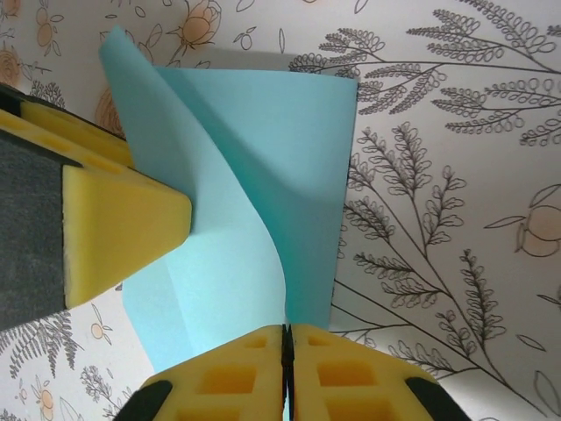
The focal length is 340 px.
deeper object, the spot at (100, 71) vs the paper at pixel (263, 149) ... the spot at (100, 71)
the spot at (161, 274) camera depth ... 0.14 m
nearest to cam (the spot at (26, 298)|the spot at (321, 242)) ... the spot at (26, 298)
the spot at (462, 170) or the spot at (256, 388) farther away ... the spot at (462, 170)
